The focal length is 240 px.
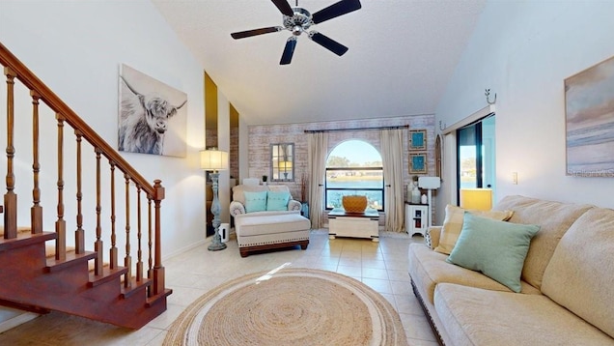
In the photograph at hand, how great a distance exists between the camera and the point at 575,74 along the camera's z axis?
5.50 ft

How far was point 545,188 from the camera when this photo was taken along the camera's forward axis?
6.55 feet

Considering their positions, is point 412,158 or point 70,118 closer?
point 70,118

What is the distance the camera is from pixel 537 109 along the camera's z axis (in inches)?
81.9

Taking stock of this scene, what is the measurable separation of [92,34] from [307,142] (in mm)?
3637

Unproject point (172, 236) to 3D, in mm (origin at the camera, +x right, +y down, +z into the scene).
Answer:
(-1878, 880, 3353)

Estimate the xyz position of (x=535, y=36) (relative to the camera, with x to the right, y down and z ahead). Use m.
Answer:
(1.95, -1.17, 2.06)

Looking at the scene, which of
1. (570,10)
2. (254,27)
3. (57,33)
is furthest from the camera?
(254,27)

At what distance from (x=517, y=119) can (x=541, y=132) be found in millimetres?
362

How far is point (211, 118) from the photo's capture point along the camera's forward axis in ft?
13.9

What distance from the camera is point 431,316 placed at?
169 centimetres

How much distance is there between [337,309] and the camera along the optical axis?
6.72 feet

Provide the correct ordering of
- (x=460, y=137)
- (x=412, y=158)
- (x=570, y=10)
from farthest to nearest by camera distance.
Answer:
(x=412, y=158) → (x=460, y=137) → (x=570, y=10)

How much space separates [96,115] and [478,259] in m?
3.61

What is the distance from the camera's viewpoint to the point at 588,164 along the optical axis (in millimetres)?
1584

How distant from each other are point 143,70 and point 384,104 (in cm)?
383

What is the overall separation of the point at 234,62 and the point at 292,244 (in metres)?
2.97

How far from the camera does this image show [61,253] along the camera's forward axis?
1.36 metres

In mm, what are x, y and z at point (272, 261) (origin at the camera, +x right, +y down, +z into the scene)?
(-453, 1164, 3174)

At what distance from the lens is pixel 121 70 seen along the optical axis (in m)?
2.67

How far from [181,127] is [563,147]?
413cm

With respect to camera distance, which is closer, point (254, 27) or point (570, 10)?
point (570, 10)

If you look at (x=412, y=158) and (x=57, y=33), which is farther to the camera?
(x=412, y=158)
